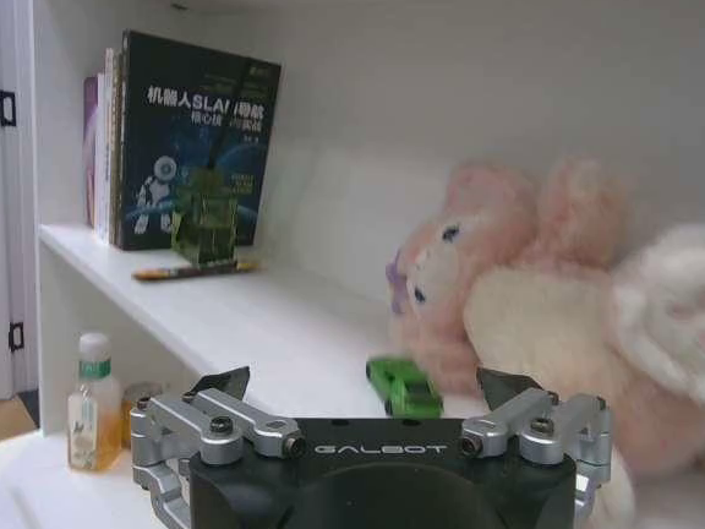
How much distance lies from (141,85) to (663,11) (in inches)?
20.09

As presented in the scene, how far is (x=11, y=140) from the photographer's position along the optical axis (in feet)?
5.742

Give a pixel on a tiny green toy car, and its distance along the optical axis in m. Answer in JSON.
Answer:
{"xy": [404, 387], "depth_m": 0.329}

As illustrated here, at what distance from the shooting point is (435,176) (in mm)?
492

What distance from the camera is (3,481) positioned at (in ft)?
2.098

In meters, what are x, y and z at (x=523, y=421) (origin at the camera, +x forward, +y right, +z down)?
(0.142, 0.051, 0.047)

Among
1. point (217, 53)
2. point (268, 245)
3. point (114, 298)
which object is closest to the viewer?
point (114, 298)

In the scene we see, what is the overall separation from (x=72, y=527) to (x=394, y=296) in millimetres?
515

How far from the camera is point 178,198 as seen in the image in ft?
2.019

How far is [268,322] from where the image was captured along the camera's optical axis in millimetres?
454

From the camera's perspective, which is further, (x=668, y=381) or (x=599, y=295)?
(x=599, y=295)

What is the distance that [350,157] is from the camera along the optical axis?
0.567 meters

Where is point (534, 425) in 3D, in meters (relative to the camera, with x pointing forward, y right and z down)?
(0.135, 0.051, 0.045)

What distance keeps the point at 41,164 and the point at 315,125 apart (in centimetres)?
37.7

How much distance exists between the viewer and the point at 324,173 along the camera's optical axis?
599 millimetres

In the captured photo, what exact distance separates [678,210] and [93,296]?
2.482ft

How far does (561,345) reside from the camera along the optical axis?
289mm

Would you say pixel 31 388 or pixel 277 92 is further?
pixel 31 388
